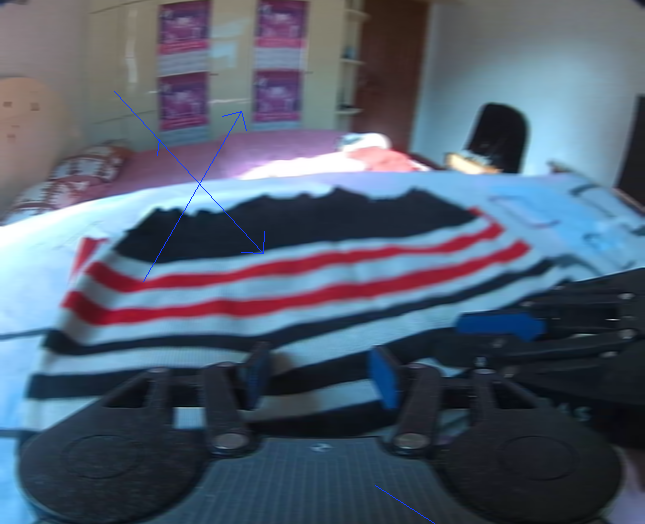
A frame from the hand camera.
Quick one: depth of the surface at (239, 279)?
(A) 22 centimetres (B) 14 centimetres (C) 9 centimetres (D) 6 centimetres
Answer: (A)
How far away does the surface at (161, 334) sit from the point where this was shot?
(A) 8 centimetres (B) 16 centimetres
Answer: (B)
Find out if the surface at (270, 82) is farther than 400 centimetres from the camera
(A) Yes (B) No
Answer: (B)
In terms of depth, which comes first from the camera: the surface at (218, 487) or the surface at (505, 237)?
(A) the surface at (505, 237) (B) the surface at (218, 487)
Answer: (B)
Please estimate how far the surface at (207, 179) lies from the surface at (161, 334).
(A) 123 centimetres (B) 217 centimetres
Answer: (A)
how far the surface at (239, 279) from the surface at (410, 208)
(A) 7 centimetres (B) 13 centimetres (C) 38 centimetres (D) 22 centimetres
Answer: (D)
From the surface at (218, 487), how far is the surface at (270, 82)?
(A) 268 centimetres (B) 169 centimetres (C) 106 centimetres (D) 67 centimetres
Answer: (A)
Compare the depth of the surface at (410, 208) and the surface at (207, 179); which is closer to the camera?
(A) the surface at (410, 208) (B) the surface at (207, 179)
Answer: (A)
